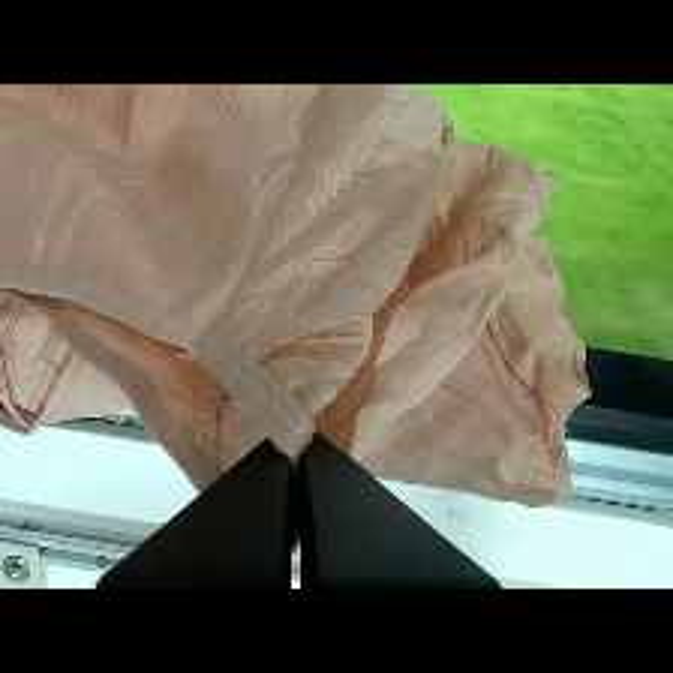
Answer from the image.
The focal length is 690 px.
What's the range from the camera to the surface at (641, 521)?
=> roughly 42.9 cm
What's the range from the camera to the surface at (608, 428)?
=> roughly 40.4 cm
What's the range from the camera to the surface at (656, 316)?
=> roughly 38.6 cm
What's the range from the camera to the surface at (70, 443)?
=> roughly 44.8 cm
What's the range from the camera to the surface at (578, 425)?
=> roughly 40.7 cm
